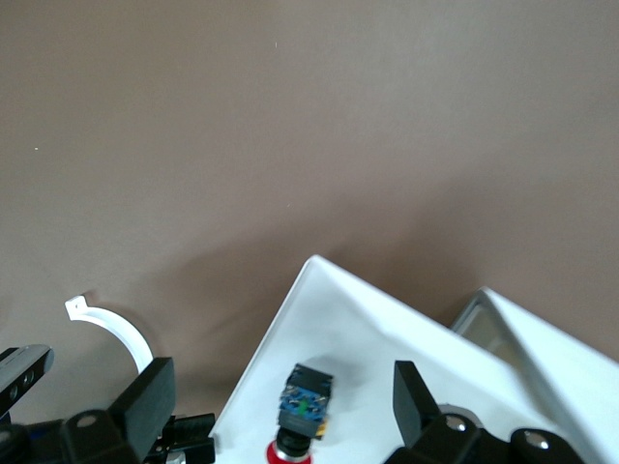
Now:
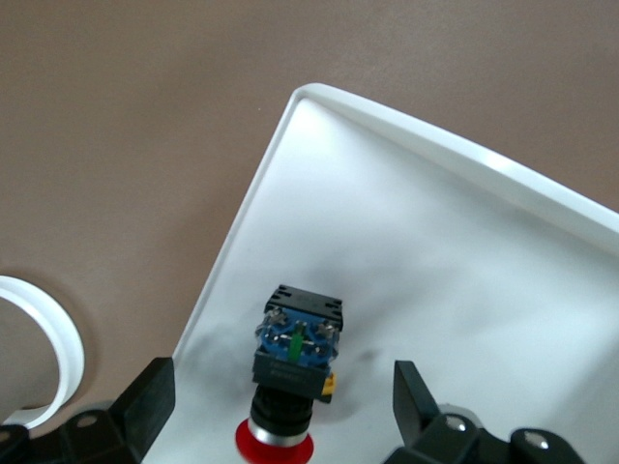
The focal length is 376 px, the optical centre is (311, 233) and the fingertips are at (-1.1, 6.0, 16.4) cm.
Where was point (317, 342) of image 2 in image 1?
[314, 406]
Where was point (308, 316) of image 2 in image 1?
[310, 392]
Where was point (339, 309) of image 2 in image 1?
[330, 386]
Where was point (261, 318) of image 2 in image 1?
[284, 387]
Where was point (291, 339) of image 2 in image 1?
[300, 403]
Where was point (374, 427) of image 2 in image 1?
[354, 450]
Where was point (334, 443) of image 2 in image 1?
[327, 459]
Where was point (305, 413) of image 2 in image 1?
[306, 444]
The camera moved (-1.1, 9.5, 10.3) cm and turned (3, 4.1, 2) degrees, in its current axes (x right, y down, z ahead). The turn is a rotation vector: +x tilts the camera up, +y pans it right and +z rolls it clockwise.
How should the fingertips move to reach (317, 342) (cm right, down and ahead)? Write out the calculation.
Same point in image 1: (314, 406)
Lens distortion: small
Corrected for the turn = (314, 406) rotated by (-3, -4.1, -2) degrees = (293, 431)
Disparity in y = 431 - 342 = 89 px
Pixels from centre = 431 - 233 = 198 px
Depth = (focal length × move down - pixels from centre × move ahead) / disparity = (376 × 9.5 - 198 × 10.3) / 89 = (3572 - 2039.4) / 89 = 1532.6 / 89 = 17.2 cm
Right of the camera = (x - centre x) × depth / focal length = (317 - 311) × 17.2 / 376 = 0.3 cm
Down from the camera = (y - centre y) × depth / focal length = (342 - 233) × 17.2 / 376 = 5.0 cm
From the fingertips = (right, down, depth) - fingertips = (0.3, 5.0, 17.2) - (-1.1, 6.0, 16.4) = (1.4, -1.0, 0.8) cm
Between the fingers? maybe
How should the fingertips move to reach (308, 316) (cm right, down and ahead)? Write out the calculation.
Same point in image 1: (310, 392)
Lens distortion: small
Corrected for the turn = (310, 392) rotated by (-3, -4.1, -2) degrees = (289, 417)
Disparity in y = 417 - 316 = 101 px
Pixels from centre = 417 - 233 = 184 px
Depth = (focal length × move down - pixels from centre × move ahead) / disparity = (376 × 9.5 - 184 × 10.3) / 101 = (3572 - 1895.2) / 101 = 1676.8 / 101 = 16.6 cm
Right of the camera = (x - centre x) × depth / focal length = (308 - 311) × 16.6 / 376 = -0.1 cm
Down from the camera = (y - centre y) × depth / focal length = (316 - 233) × 16.6 / 376 = 3.7 cm
From the fingertips = (right, down, depth) - fingertips = (-0.1, 3.7, 16.6) - (-1.1, 6.0, 16.4) = (1.0, -2.3, 0.2) cm
Between the fingers? no
